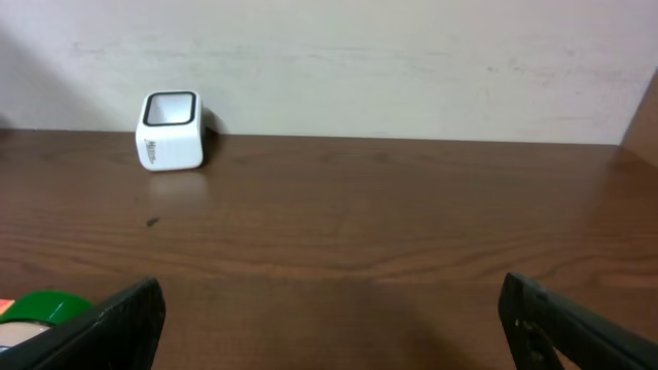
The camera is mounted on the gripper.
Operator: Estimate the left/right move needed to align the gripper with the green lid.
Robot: 176 millimeters to the left
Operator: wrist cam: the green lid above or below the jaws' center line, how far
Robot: 87 millimeters down
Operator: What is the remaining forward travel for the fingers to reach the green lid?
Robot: roughly 84 millimeters
